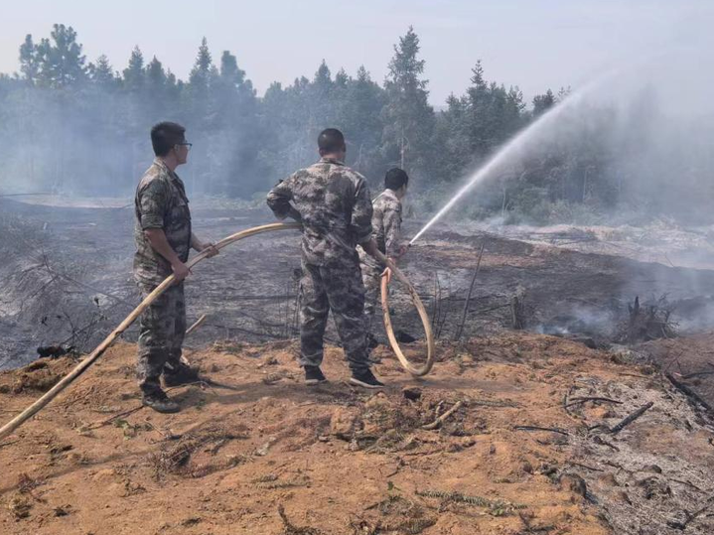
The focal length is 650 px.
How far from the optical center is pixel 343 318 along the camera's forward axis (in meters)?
5.89

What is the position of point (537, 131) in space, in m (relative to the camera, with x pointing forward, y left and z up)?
(18.37, -5.13, 3.87)

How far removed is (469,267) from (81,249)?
9.42 metres

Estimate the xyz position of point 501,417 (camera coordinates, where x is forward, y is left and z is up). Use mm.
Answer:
(5360, -1164, -1195)

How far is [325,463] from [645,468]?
2.19 m

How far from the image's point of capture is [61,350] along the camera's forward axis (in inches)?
268

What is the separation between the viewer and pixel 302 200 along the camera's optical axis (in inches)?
232

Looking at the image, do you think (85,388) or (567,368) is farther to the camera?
(567,368)

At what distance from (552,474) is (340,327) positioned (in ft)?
7.33

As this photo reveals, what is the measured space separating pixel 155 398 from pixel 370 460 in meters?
1.88

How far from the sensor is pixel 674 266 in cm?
1811

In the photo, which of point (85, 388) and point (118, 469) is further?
point (85, 388)

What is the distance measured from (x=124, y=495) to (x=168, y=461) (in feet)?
1.48

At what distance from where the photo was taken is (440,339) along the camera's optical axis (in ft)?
27.4

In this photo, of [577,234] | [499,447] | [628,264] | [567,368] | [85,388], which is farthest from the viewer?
[577,234]

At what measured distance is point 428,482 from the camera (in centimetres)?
422

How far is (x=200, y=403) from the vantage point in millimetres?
5443

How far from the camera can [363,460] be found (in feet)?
14.8

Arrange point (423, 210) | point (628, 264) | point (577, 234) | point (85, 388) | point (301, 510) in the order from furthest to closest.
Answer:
point (423, 210) > point (577, 234) > point (628, 264) > point (85, 388) > point (301, 510)

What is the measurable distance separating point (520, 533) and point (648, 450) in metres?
1.81

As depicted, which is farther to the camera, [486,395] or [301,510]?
[486,395]

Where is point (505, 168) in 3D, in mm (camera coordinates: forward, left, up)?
(29563, -6781, 4539)

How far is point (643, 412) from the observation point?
18.4 feet
